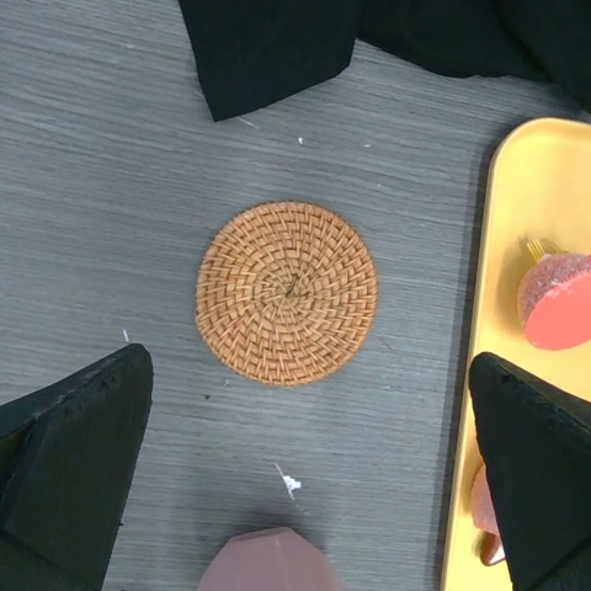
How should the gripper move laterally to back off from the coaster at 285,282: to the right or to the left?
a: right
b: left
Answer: a
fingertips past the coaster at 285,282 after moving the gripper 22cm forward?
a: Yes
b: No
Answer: a
